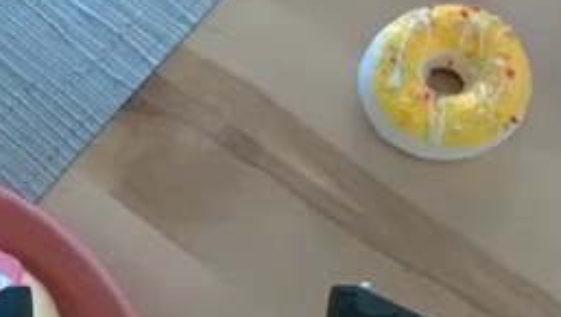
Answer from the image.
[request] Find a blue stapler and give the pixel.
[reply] Not found
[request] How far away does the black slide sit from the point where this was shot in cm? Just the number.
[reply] No black slide visible
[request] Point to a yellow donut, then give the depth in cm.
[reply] 446,79, 23.7 cm
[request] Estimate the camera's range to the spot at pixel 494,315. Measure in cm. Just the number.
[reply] 22.4
